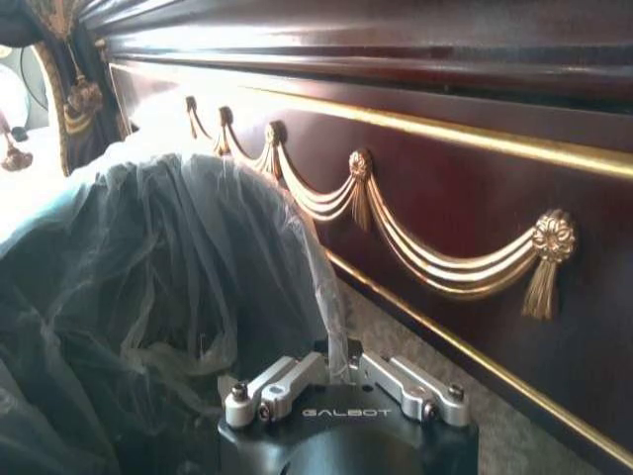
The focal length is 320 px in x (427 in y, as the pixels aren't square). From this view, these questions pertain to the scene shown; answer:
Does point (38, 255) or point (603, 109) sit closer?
point (603, 109)

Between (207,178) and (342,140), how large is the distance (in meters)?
0.093

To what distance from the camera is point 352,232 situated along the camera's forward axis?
0.798ft

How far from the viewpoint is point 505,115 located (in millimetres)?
139

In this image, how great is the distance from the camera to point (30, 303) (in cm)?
18.5

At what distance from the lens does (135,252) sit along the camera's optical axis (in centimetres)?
21.0

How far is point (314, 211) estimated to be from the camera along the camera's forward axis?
0.896ft

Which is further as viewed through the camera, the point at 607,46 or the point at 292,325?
the point at 292,325

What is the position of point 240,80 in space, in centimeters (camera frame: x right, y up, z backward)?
(-7.8, 12.2, -31.9)

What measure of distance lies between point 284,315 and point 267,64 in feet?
0.526

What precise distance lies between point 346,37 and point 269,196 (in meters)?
0.087

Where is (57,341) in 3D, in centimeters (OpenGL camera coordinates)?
(-15.3, -4.3, -18.8)

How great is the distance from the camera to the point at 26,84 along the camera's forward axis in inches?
90.39

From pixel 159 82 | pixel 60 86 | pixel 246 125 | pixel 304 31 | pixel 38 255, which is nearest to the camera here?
pixel 38 255

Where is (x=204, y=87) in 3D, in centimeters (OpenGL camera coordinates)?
(-14.2, 14.5, -39.6)

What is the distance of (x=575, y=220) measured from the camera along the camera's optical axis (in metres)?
0.129

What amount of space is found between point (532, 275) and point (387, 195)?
0.288 feet

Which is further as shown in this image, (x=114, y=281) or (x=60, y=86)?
(x=60, y=86)

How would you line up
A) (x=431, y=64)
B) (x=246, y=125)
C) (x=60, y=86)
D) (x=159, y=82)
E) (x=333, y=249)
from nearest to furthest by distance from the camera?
(x=431, y=64) < (x=333, y=249) < (x=246, y=125) < (x=159, y=82) < (x=60, y=86)

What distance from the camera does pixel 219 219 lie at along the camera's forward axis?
21.3 centimetres

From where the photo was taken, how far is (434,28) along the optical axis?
0.151 m

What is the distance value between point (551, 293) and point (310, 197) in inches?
6.92

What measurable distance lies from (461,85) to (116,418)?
245mm
